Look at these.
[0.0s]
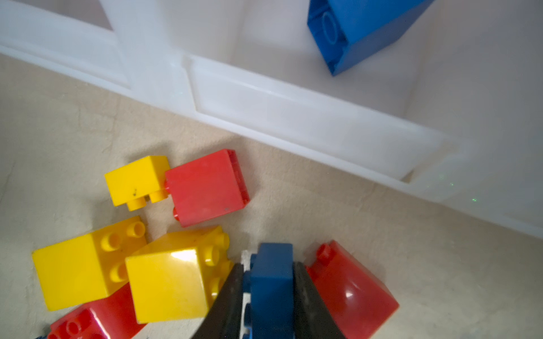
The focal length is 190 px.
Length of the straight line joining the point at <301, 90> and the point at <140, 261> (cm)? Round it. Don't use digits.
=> Ten centimetres.
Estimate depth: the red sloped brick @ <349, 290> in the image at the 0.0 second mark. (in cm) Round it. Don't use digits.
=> Ten centimetres.
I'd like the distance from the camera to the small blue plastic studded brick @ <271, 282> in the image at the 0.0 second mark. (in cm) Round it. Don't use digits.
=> Eight centimetres.
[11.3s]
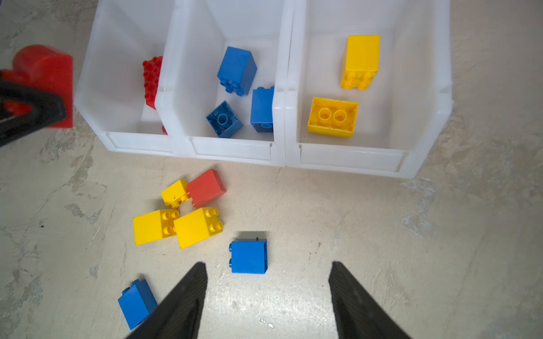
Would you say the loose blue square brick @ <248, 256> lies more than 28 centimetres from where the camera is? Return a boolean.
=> False
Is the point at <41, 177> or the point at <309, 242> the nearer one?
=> The point at <309, 242>.
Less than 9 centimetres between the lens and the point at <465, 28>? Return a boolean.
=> False
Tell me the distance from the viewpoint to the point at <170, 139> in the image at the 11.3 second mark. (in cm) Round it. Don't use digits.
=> Twenty-two centimetres.
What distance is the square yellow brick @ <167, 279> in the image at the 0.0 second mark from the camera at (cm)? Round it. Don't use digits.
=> Nine centimetres.
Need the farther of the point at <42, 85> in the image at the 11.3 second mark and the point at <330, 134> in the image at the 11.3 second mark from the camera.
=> The point at <330, 134> in the image at the 11.3 second mark.
